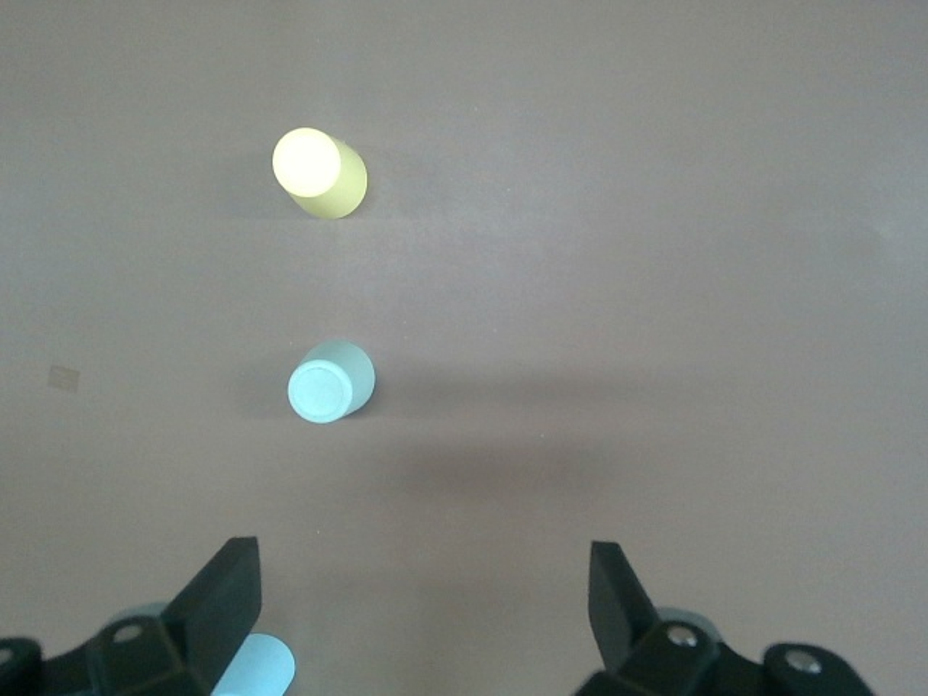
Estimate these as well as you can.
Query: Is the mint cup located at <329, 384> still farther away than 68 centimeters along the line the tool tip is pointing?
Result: no
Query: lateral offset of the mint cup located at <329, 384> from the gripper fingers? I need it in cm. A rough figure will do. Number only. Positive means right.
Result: -11
